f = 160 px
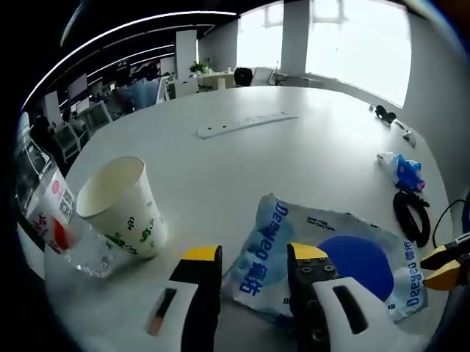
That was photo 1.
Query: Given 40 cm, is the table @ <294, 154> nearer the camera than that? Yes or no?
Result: Yes
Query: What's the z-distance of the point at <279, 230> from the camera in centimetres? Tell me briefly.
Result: Approximately 13.8 cm.
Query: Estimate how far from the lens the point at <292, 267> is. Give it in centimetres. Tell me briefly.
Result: Close to 7.6 cm.
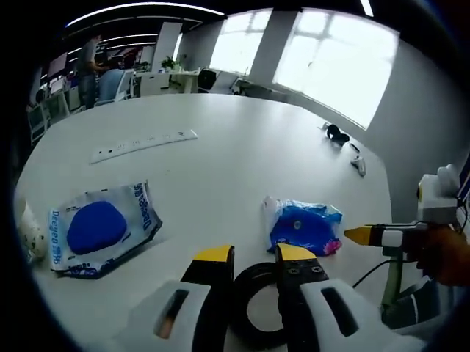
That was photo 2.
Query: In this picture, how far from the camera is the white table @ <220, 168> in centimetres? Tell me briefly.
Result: Looks like 31.1 cm.
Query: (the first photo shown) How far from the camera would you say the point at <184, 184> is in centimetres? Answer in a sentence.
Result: The camera is 19.7 cm from the point at <184, 184>.
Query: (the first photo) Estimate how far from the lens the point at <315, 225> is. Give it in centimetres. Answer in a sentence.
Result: Its depth is about 14.2 cm.
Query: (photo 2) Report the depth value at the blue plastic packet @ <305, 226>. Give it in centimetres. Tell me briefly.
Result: Roughly 23.0 cm from the viewpoint.
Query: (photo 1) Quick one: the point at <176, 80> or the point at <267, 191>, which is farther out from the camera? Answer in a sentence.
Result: The point at <176, 80> lies farther out.
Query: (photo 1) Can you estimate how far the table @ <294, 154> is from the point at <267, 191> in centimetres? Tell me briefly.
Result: 10.6 cm
